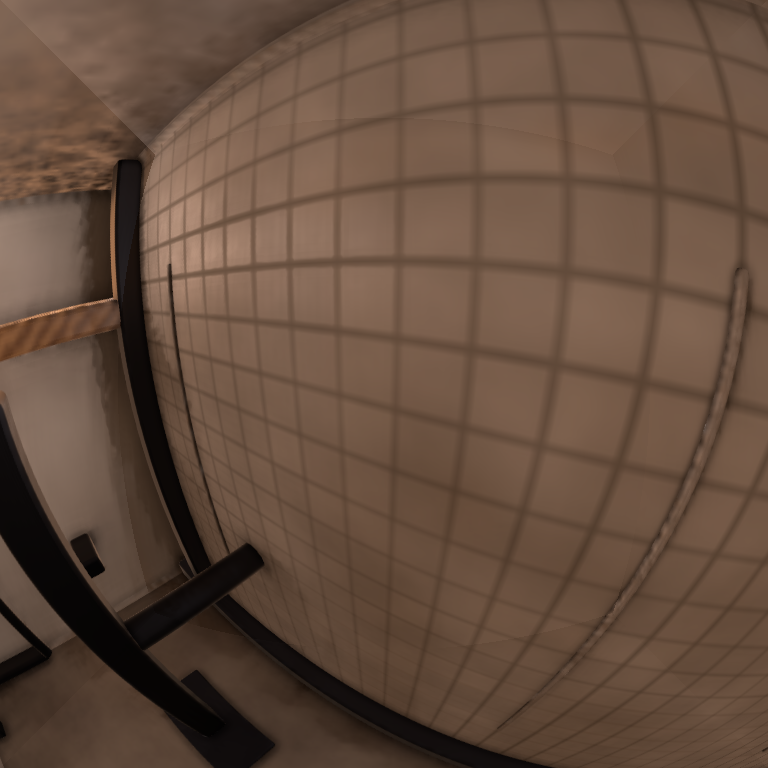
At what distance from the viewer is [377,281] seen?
0.21 m

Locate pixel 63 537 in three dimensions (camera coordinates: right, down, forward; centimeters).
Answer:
(-33.9, 16.2, 21.6)

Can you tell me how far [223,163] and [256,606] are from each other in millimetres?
772

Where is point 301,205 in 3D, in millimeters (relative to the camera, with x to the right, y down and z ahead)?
(-63, -136, 229)

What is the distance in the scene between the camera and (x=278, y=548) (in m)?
0.40

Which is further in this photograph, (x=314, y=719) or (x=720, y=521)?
(x=314, y=719)

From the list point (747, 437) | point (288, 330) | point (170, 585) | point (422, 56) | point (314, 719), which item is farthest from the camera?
point (170, 585)

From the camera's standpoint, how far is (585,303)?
149mm

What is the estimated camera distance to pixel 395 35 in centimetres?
14.5

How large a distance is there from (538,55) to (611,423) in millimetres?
214

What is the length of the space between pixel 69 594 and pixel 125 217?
537mm

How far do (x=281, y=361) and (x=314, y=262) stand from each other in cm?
9.4

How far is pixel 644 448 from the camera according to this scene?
147 mm

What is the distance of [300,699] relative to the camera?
0.48 meters

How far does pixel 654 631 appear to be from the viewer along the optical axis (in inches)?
6.09

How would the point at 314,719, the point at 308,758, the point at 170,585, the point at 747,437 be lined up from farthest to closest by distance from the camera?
1. the point at 170,585
2. the point at 314,719
3. the point at 308,758
4. the point at 747,437

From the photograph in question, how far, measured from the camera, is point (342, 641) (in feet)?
1.34

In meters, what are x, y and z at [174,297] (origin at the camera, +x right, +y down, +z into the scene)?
(-0.279, -0.115, 0.382)

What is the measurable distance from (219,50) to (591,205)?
33.2cm

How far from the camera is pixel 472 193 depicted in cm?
16.3

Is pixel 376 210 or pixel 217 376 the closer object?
pixel 376 210

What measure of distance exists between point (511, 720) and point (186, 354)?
0.66 m

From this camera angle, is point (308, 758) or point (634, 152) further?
point (308, 758)
